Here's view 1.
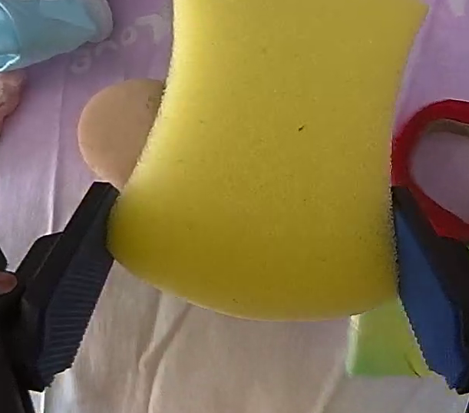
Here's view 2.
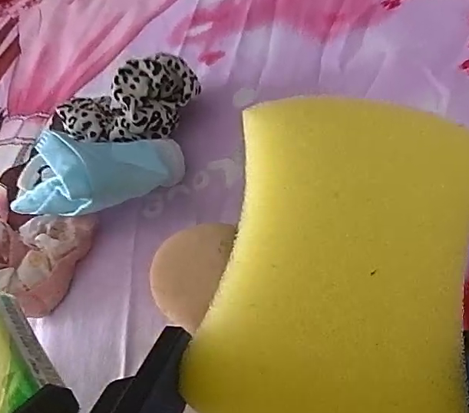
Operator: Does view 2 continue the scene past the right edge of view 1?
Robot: No.
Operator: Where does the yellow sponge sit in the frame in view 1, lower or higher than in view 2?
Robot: Higher.
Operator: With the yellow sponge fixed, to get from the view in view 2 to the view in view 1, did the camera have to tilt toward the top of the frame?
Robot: No.
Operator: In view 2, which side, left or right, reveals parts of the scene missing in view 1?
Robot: Left.
